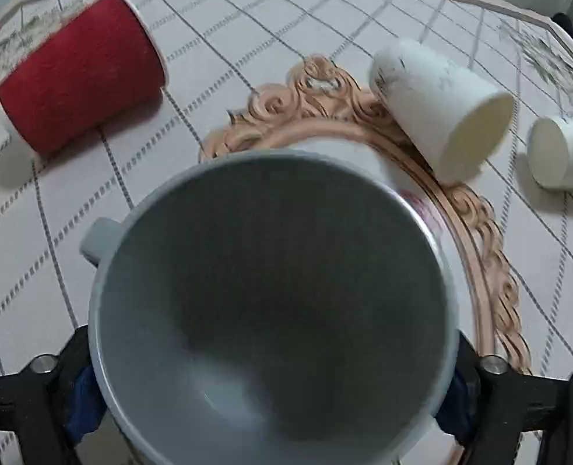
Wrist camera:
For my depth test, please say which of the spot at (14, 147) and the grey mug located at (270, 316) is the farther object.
The spot at (14, 147)
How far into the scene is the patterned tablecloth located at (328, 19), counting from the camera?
About 31.6 cm
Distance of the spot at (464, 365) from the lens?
About 7.9 cm
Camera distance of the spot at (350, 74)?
About 27.1 cm
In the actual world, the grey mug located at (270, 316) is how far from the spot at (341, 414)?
About 4.5 cm
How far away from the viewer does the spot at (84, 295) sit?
About 17.2 cm
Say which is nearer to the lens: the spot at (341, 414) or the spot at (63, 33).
The spot at (341, 414)
